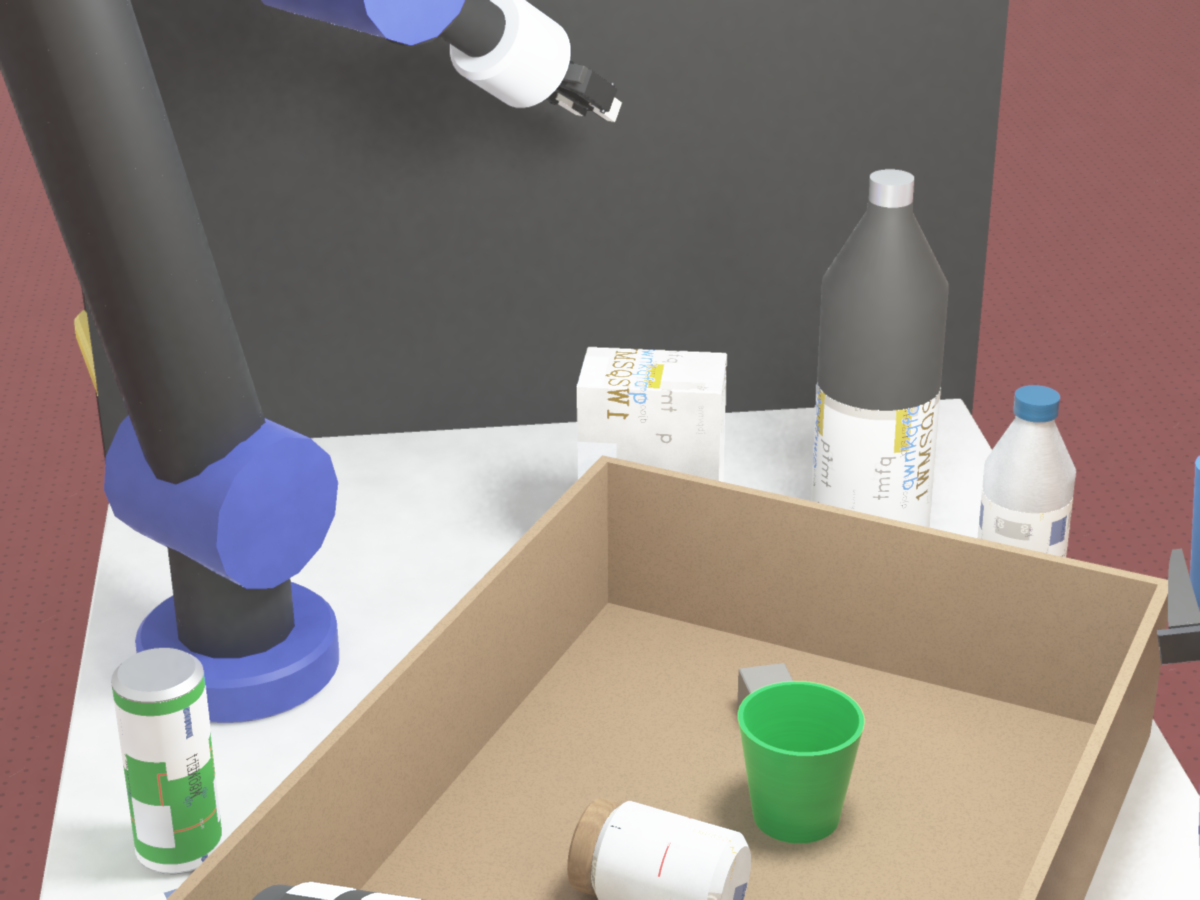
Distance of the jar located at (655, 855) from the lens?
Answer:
1.2 metres.
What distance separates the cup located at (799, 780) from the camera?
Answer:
1.2 metres.
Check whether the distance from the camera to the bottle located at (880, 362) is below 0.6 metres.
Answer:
No.
